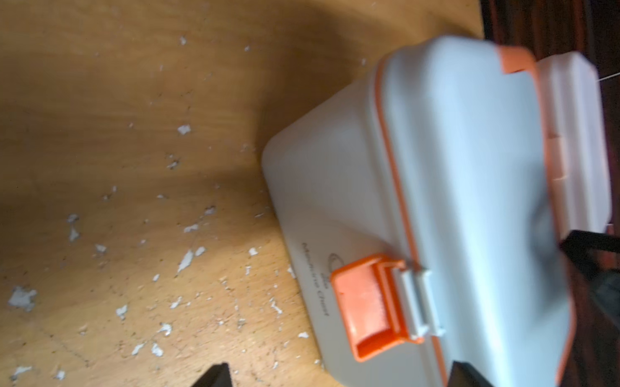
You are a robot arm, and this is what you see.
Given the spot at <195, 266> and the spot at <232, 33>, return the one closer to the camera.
spot at <195, 266>
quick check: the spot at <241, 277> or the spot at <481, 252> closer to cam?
spot at <481, 252>
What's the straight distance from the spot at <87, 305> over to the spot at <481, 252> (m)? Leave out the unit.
0.201
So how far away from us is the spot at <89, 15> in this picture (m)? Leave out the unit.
0.180
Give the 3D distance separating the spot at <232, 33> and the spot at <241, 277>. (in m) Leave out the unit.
0.173
